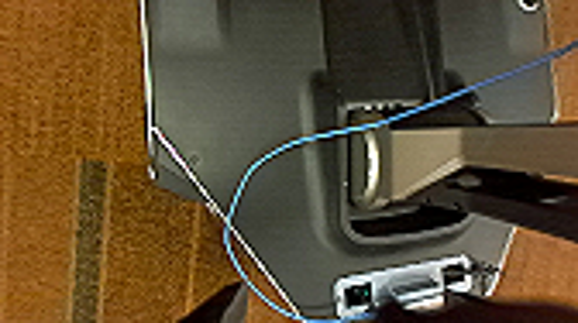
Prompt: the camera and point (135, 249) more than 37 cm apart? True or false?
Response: true

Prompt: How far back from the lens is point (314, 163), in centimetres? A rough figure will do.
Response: 40 cm

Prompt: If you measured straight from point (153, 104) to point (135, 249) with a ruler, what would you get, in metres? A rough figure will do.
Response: 0.42 m

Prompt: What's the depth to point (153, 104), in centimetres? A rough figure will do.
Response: 37 cm

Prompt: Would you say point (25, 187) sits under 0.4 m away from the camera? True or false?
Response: false

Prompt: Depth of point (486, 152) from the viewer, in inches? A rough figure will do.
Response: 10 in

